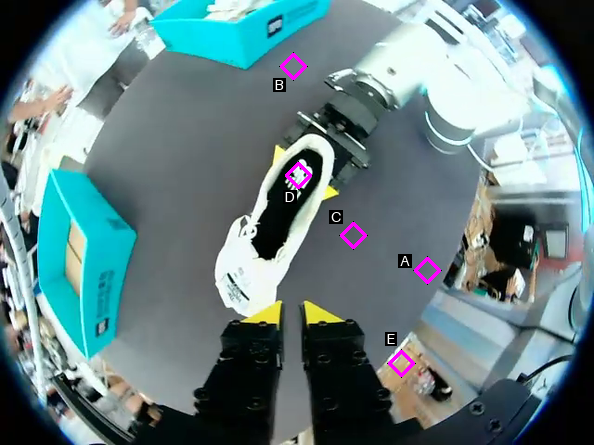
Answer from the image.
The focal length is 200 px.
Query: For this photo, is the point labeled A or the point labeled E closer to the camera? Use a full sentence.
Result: When the point labeled A and the point labeled E are compared by distance to the camera, the closer is the point labeled A.
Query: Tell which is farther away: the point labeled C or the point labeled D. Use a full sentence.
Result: Between the point labeled D and the point labeled C, the one that lies farther from the camera is the point labeled C.
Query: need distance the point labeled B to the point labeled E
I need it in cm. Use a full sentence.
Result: The estimated distance from the point labeled E to the point labeled B is 202.4cm.
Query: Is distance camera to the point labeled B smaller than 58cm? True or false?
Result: true
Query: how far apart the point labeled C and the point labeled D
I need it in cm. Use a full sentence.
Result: Measured in 3D, the distance from the point labeled C to the point labeled D is 14.6cm.
